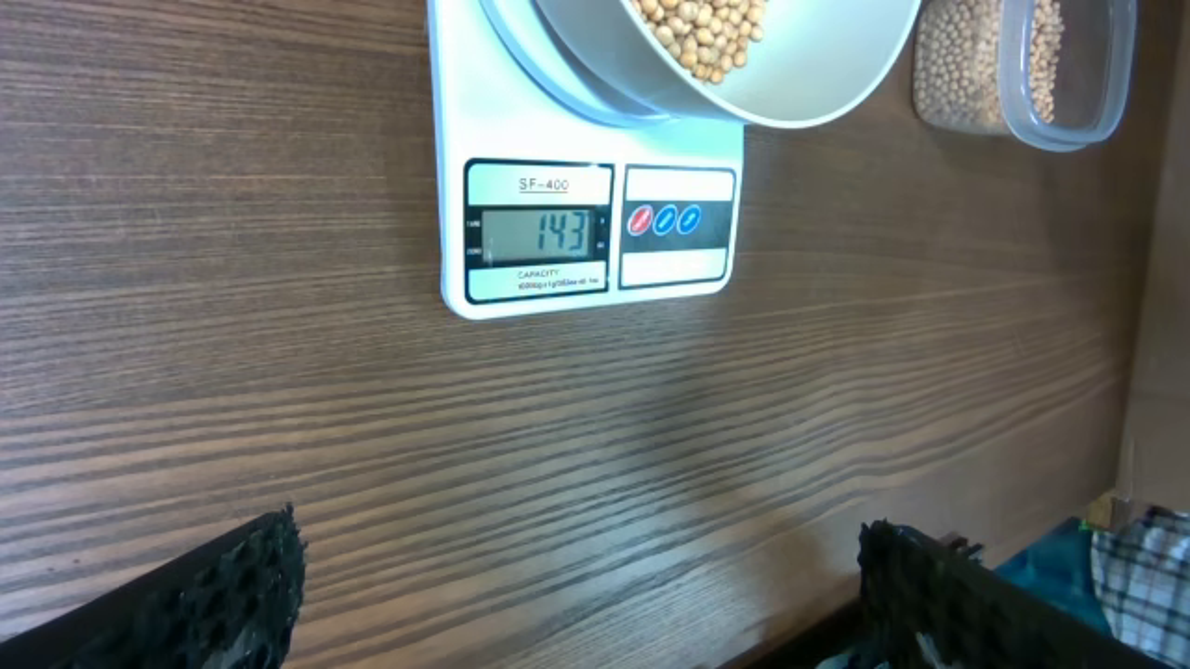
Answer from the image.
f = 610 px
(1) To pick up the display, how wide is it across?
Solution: It measures about 0.019 metres.
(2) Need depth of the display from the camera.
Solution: Close to 0.241 metres.
